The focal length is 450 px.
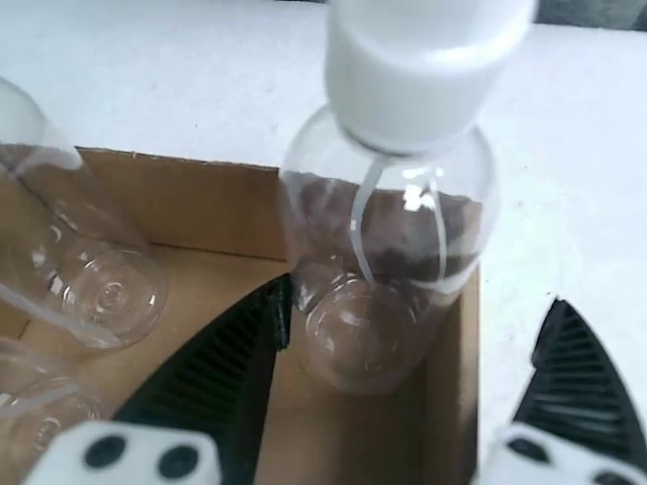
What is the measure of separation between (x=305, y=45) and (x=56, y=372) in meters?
0.207

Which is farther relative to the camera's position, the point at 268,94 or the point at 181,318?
the point at 268,94

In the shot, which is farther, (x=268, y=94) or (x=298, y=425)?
(x=268, y=94)

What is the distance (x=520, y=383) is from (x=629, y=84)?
18.0 centimetres

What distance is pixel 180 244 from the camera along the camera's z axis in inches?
7.34

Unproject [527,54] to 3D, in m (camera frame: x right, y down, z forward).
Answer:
(0.107, -0.106, 0.256)

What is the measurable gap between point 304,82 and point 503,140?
10.8 cm

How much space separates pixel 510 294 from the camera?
17.7cm

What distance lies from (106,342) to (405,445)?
0.371 feet

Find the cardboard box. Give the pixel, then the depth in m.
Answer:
(202,213), 0.166 m

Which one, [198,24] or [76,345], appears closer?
[76,345]

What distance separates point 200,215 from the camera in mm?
168

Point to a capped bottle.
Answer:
[389, 232]

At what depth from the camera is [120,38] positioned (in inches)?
10.86

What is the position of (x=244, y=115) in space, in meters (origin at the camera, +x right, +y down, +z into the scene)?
(-0.047, -0.065, 0.234)

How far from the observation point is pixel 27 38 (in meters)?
0.279

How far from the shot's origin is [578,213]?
0.645 ft

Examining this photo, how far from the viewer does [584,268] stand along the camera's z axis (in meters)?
0.182

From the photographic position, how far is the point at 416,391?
156 mm
